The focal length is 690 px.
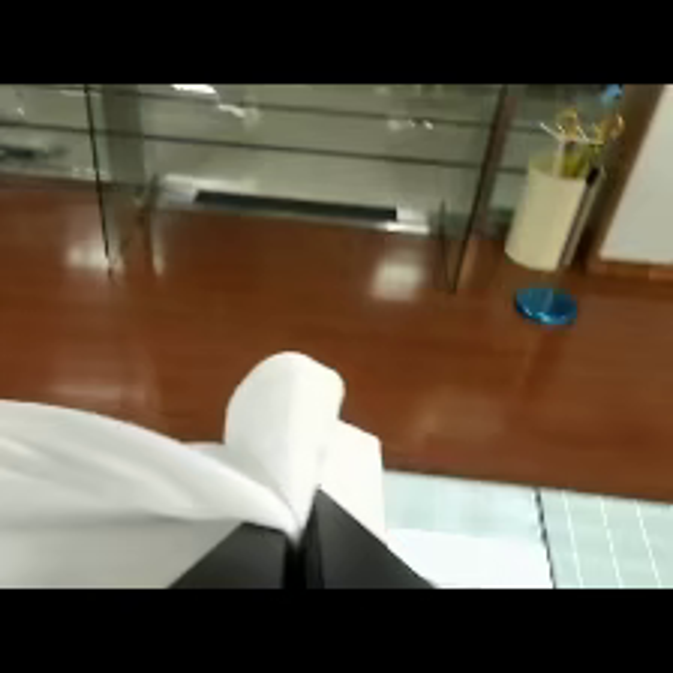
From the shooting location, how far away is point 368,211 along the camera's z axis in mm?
1310

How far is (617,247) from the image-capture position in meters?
1.137

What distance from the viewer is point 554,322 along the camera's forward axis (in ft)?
3.474
